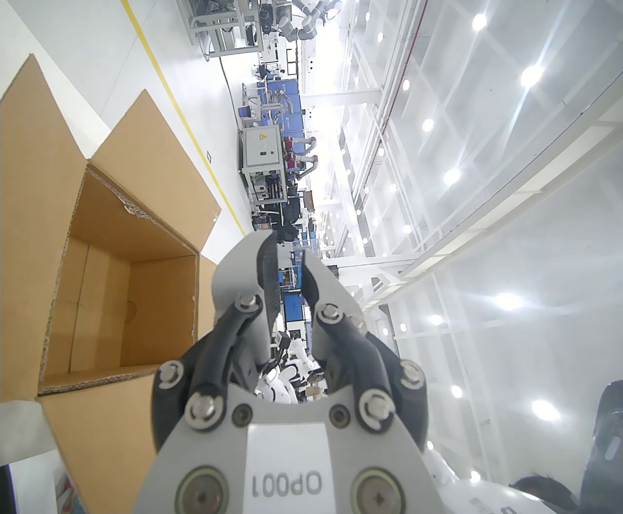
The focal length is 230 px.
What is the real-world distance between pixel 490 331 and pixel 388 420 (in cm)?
513.3

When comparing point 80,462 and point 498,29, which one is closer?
point 80,462

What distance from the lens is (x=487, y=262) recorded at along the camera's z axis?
3.815 m

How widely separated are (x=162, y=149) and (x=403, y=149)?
6.249m

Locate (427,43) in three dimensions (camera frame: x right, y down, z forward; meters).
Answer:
(2.677, -4.348, 4.412)

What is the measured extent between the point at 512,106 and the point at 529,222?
5.231 ft

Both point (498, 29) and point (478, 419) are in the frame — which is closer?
point (498, 29)

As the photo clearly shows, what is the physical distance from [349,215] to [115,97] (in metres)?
6.562

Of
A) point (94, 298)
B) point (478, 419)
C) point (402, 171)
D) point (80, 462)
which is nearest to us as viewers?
point (80, 462)

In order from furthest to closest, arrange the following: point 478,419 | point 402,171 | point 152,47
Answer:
1. point 402,171
2. point 478,419
3. point 152,47

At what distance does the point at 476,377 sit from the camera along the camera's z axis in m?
4.104

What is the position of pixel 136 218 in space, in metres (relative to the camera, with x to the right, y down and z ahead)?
(-0.240, -0.056, 0.339)

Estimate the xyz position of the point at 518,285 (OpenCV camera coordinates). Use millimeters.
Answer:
(3260, 440, 3249)

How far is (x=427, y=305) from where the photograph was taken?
543.4cm

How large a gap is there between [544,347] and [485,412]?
1.822 metres

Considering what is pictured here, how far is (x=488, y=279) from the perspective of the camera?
12.415 feet

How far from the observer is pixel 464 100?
3760mm

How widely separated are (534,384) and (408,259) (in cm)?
318.3

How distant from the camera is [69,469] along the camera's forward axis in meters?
0.163

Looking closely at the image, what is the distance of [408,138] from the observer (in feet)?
17.490

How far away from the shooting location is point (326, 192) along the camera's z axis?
7.322 m

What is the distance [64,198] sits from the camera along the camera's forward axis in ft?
0.666
